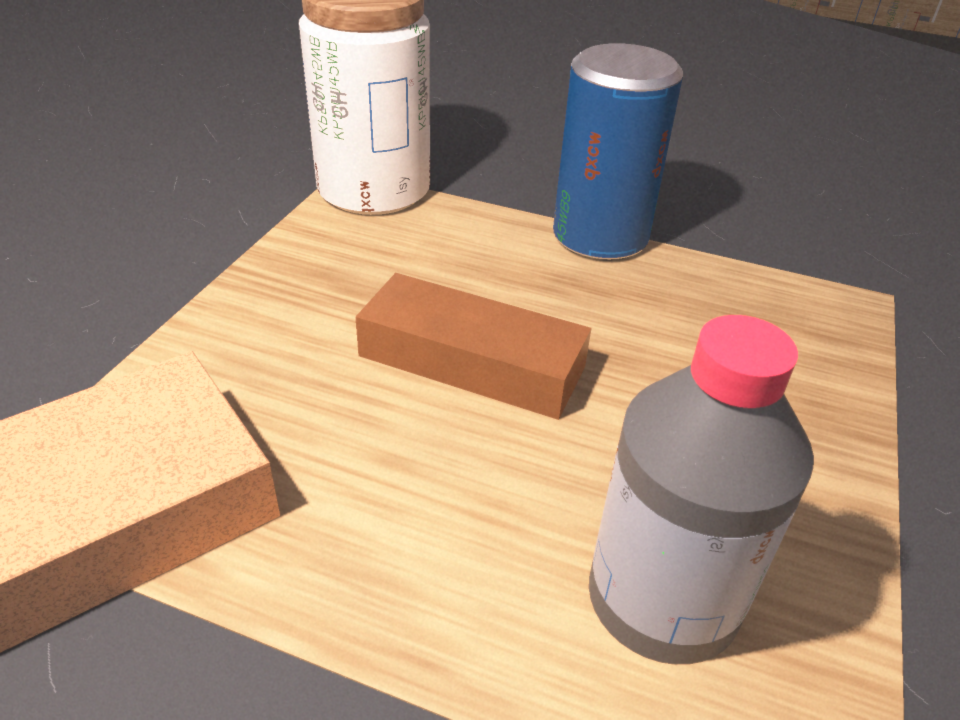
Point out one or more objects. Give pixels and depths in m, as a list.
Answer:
- bottle [701, 495]: 0.252 m
- can [614, 148]: 0.472 m

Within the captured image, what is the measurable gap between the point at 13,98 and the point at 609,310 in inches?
21.96

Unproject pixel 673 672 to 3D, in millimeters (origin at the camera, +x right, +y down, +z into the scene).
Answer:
(76, 122, 310)

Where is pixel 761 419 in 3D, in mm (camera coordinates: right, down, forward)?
(88, 19, 248)

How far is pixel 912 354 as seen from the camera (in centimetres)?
46.7

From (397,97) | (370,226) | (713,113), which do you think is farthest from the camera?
(713,113)

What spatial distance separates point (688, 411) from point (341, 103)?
343 mm

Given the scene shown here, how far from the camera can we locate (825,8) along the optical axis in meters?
3.233

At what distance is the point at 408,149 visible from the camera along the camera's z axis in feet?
1.753

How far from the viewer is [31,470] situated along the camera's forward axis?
326mm

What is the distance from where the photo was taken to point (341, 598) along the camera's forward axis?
0.330 m

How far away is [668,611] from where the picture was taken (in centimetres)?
29.1

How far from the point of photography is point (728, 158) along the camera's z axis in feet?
2.138

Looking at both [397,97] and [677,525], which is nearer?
[677,525]

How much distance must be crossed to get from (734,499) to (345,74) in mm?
365

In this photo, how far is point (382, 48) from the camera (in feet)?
1.581

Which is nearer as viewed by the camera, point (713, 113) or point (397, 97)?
point (397, 97)

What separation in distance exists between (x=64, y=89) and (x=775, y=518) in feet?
2.321
